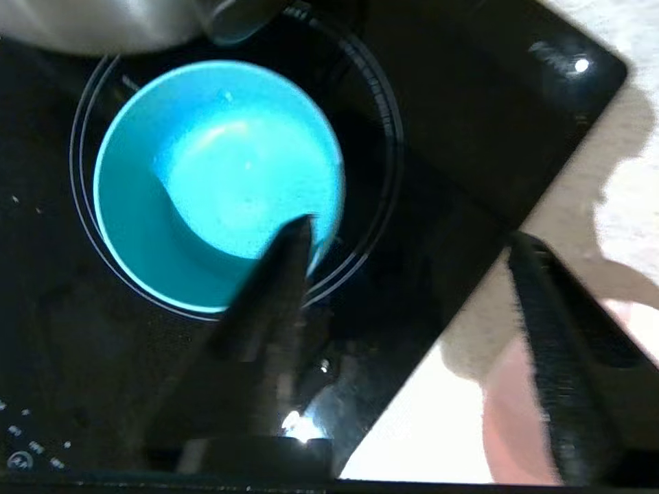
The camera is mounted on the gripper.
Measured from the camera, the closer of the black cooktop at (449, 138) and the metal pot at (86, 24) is the metal pot.
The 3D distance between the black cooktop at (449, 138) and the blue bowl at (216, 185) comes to 0.134 metres.
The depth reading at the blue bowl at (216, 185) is 0.252 metres.
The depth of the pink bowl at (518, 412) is 0.245 metres.
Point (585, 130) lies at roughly 0.246 metres from the camera.
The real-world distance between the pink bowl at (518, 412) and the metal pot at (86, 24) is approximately 0.293 metres.
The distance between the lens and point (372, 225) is 0.253 metres.
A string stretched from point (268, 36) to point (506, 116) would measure 0.146 metres.
